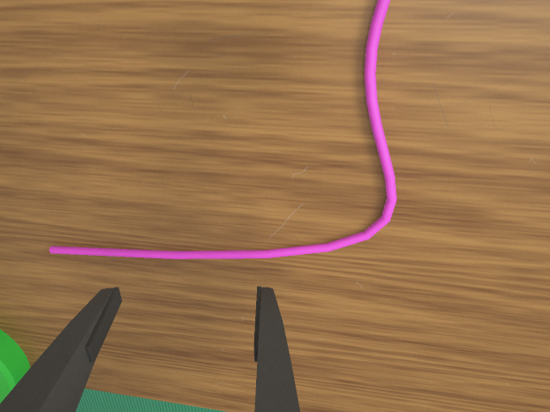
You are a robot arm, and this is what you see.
Depth reading at pixel [186, 245]?
=> ~9.8 inches.
Depth-wise, pixel [79, 187] or pixel [22, 42]: which comes first?
=> Pixel [22, 42].
What's the camera's distance to pixel [143, 131]?
=> ~8.5 inches.
Give the range difference of pixel [144, 229] relative to pixel [131, 124].
=> ~1.3 inches.
At what distance from the camera does pixel [197, 246] appear?
=> ~9.8 inches.
Pixel [186, 245] and pixel [79, 187]: distance?
=> ~2.8 inches.
